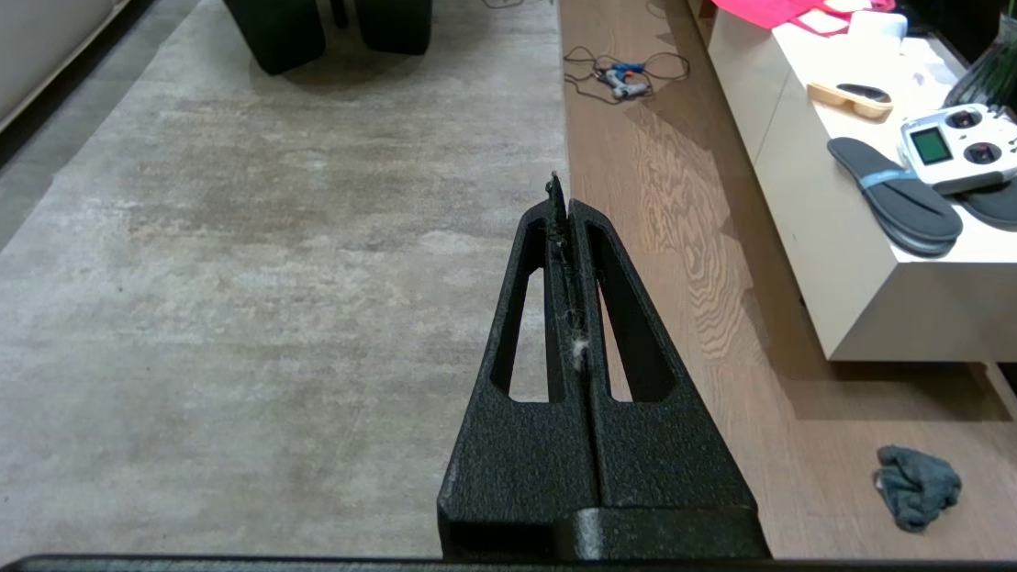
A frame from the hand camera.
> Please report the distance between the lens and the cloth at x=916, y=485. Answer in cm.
I'd say 101.7 centimetres.
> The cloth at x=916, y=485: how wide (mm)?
The cloth at x=916, y=485: about 126 millimetres.
